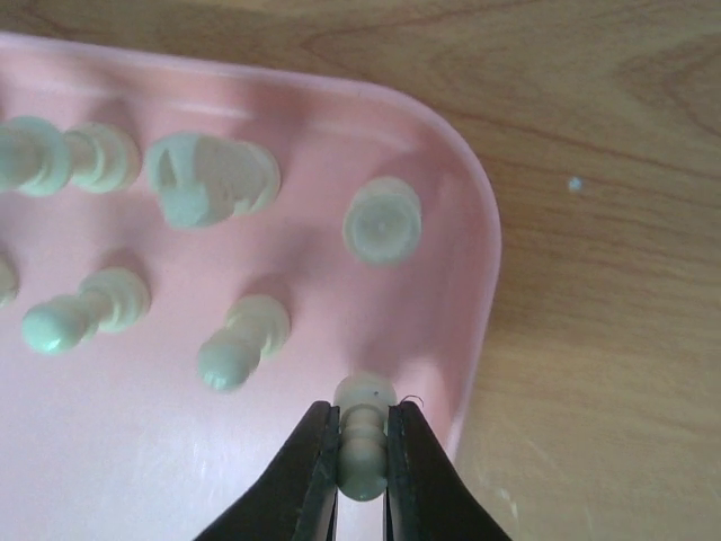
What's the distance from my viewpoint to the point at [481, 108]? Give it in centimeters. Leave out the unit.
9.9
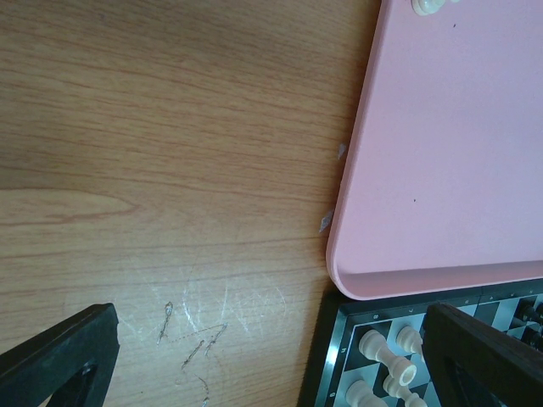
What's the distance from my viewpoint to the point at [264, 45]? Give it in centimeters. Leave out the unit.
14.1
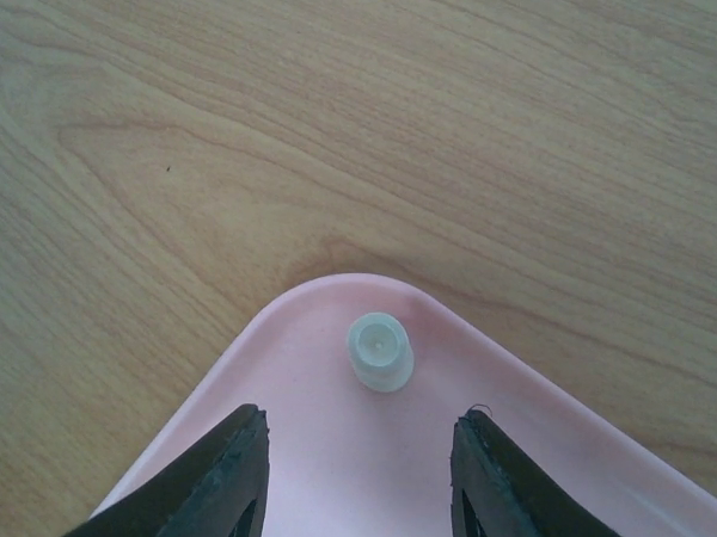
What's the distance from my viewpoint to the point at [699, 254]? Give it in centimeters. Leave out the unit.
13.0
